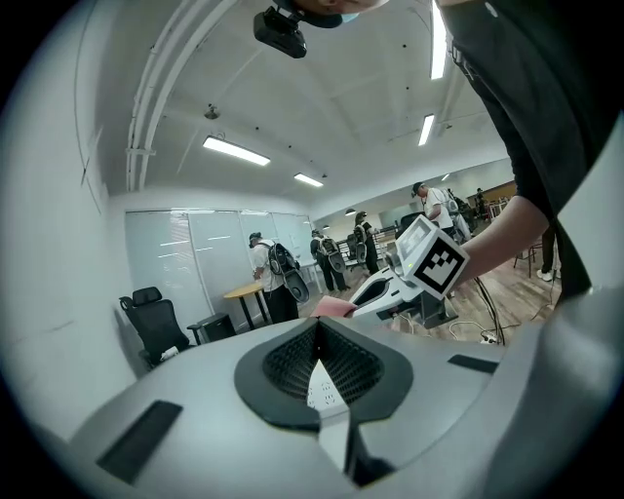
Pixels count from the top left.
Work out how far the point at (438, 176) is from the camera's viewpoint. 3.648 meters
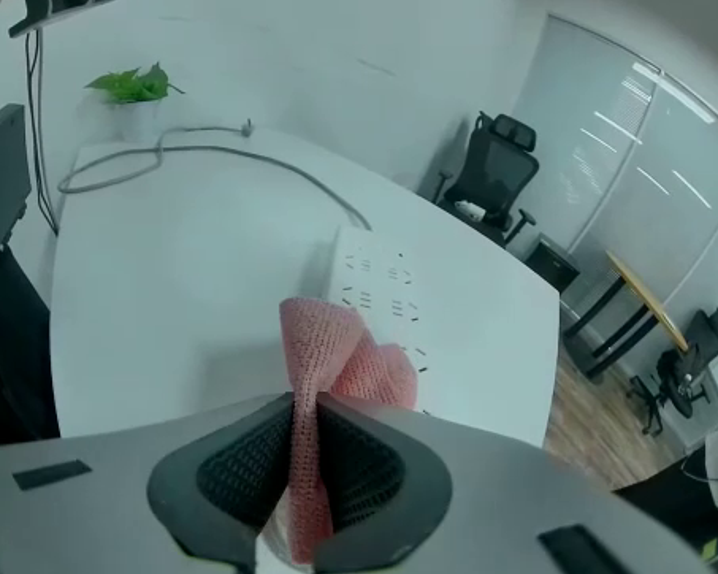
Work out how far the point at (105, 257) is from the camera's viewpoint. 0.151 meters
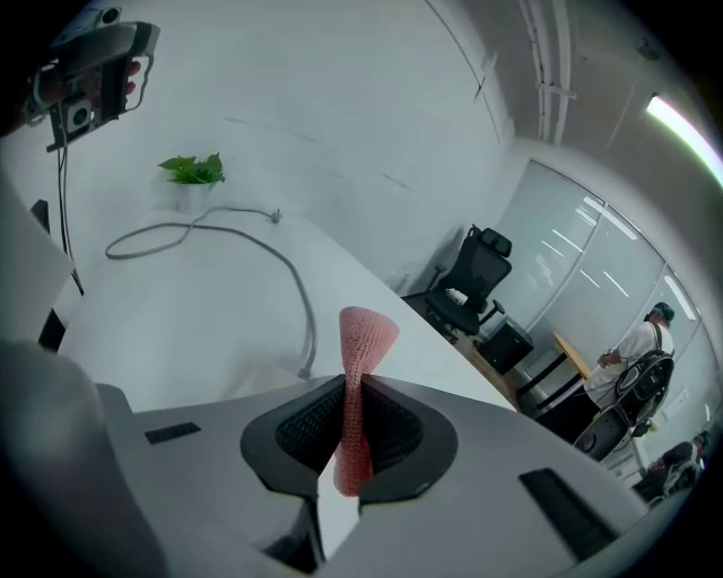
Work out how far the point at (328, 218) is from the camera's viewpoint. 0.766 meters
